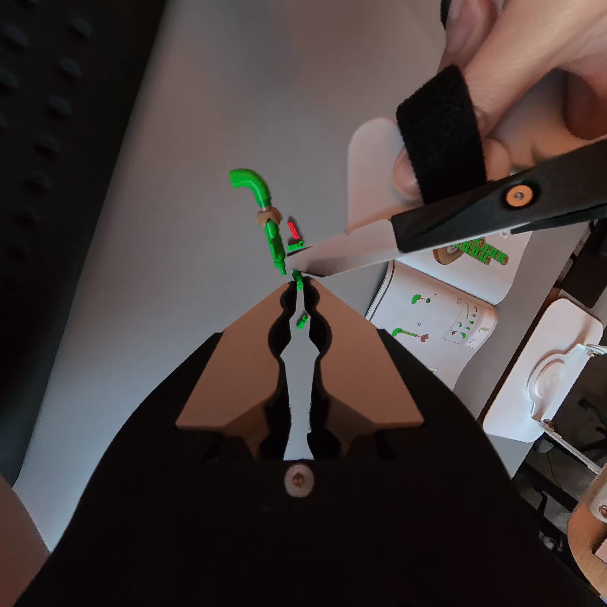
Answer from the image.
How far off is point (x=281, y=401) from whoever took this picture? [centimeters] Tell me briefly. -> 7.7 centimetres from the camera.
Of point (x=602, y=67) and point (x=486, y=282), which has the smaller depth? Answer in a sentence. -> Point (x=602, y=67) is closer.
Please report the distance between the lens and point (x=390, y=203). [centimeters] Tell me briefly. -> Maybe 10.7 centimetres.
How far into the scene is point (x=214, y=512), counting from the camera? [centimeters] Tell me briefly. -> Roughly 4.6 centimetres.
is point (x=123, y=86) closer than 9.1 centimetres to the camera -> no
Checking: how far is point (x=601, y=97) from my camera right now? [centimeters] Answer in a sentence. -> It's 8.3 centimetres away.
